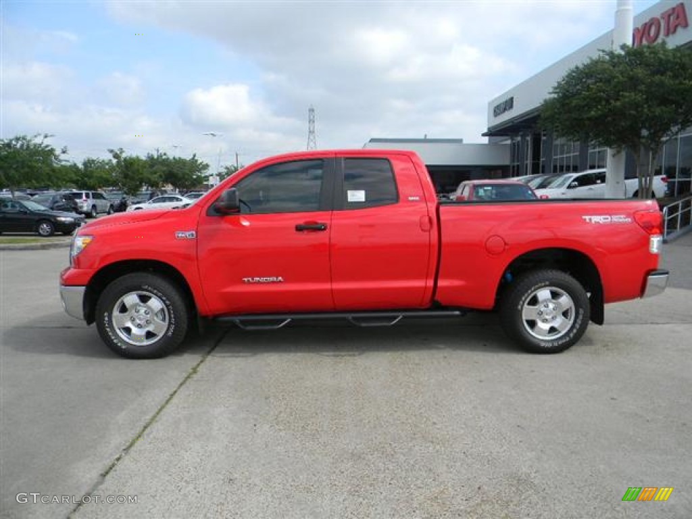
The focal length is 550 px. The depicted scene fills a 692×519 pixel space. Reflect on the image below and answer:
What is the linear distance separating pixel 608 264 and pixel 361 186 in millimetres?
2435

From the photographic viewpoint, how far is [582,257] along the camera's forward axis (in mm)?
5301

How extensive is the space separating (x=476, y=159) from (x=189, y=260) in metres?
48.6

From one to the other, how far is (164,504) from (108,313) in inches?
107

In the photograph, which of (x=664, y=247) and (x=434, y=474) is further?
(x=664, y=247)

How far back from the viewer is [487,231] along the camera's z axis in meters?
5.07

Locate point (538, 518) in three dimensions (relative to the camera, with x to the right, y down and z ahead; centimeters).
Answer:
(96, 129, 271)

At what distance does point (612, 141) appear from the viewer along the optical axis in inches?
701

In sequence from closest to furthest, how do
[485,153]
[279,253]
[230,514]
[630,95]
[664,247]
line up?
[230,514], [279,253], [664,247], [630,95], [485,153]

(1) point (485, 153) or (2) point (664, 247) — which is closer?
(2) point (664, 247)

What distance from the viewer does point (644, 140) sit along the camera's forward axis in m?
17.7

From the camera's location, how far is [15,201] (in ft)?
65.5

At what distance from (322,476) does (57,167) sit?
36300 millimetres

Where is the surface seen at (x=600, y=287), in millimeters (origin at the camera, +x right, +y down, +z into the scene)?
(2450, 270, 5254)

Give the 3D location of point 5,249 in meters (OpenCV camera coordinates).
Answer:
(-9.65, -0.28, 15.44)

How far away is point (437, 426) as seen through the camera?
373 centimetres

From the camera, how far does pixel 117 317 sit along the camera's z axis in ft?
16.9

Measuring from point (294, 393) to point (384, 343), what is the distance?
5.15 feet

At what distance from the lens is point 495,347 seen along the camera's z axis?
552 cm

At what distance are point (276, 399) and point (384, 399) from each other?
2.72 ft

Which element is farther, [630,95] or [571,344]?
[630,95]

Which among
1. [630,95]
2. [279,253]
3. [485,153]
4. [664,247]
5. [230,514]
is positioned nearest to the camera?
[230,514]

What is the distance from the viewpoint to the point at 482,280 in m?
5.12
